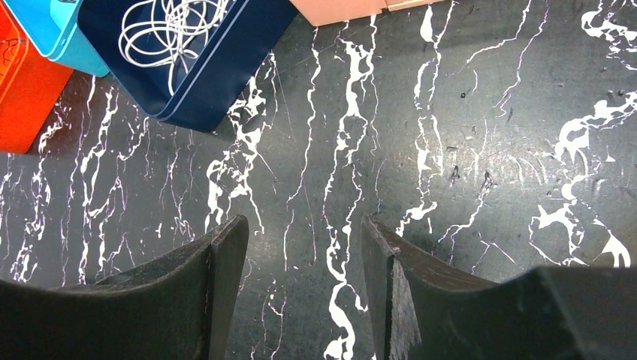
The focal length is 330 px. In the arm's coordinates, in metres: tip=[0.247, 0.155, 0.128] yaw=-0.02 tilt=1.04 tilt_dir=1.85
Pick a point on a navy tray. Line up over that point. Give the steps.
Navy tray: at (244, 37)
Spot straight below the gripper: (373, 218)
Error right in the image ≈ -0.095 m
Error up in the image ≈ 0.150 m
Image right, in the arm's axes = (cos(yaw), sin(yaw)) = (cos(-0.02), sin(-0.02)) = (1.000, -0.020)
Image up, in the arm's axes = (-sin(yaw), cos(yaw)) = (0.020, 1.000)
Move = error right × image right + error up × image up = -0.095 × (1.000, -0.020) + 0.150 × (0.020, 1.000) = (-0.092, 0.152) m
New position = tip + move = (0.247, 0.155) + (-0.092, 0.152) = (0.155, 0.307) m
Length of the move = √((-0.092)² + 0.152²) = 0.178 m
Lined up before the move (within 0.02 m)? 0.178 ≥ 0.02, so no
